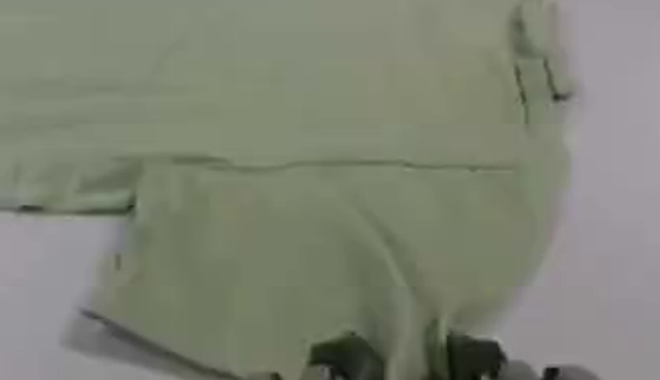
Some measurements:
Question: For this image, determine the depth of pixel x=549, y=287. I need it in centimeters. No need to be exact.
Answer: 24 cm.

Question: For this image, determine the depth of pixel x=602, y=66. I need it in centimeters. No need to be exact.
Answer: 39 cm.

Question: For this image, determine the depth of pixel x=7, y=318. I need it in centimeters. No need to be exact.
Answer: 24 cm.

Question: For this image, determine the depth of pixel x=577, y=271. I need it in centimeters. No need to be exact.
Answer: 24 cm.

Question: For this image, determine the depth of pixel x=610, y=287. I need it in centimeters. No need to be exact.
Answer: 23 cm.

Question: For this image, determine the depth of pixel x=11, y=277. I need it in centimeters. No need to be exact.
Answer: 26 cm.

